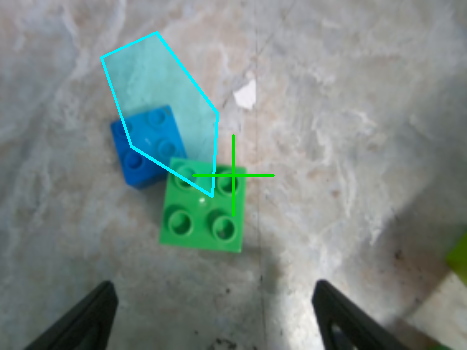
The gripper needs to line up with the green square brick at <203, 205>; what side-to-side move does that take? 0.5 centimetres to the left, more or less.
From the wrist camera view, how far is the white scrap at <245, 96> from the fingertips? roughly 10.7 centimetres
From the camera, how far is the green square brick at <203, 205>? It's about 8.4 centimetres away.
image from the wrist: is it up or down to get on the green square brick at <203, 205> Up, in its own frame.
